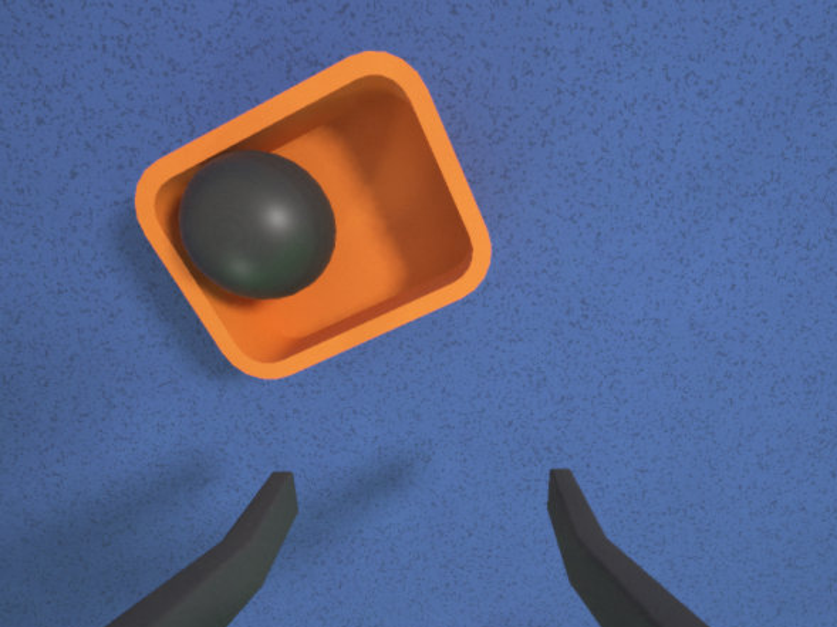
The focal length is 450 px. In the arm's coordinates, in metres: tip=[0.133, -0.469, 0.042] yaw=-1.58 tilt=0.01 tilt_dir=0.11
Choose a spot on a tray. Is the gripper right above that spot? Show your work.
Tray: pixel (368, 199)
Where the gripper would land: (430, 409)
Offset right in the image ~ -0.020 m
Offset up in the image ~ 0.086 m
Image right, in the arm's axes = (cos(yaw), sin(yaw)) = (cos(-1.58), sin(-1.58)) = (-0.009, -1.000)
Image up, in the arm's axes = (-sin(yaw), cos(yaw)) = (1.000, -0.009)
Move = offset right * image right + offset up * image up = -0.020 * (-0.009, -1.000) + 0.086 * (1.000, -0.009) = (0.086, 0.019) m
Target = tip + move = (0.133, -0.469) + (0.086, 0.019) = (0.219, -0.450) m
Length of the move = sqrt(0.086**2 + 0.019**2) = 0.088 m
Lined up (within 0.02 m)? 0.088 >= 0.02, so no
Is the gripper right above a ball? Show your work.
Ball: pixel (257, 225)
Where the gripper would land: (430, 409)
Offset right in the image ~ -0.043 m
Offset up in the image ~ 0.080 m
Image right, in the arm's axes = (cos(yaw), sin(yaw)) = (cos(-1.58), sin(-1.58)) = (-0.009, -1.000)
Image up, in the arm's axes = (-sin(yaw), cos(yaw)) = (1.000, -0.009)
Move = offset right * image right + offset up * image up = -0.043 * (-0.009, -1.000) + 0.080 * (1.000, -0.009) = (0.080, 0.042) m
Target = tip + move = (0.133, -0.469) + (0.080, 0.042) = (0.213, -0.427) m
Length of the move = sqrt(0.080**2 + 0.042**2) = 0.090 m
Lined up (within 0.02 m)? 0.090 >= 0.02, so no
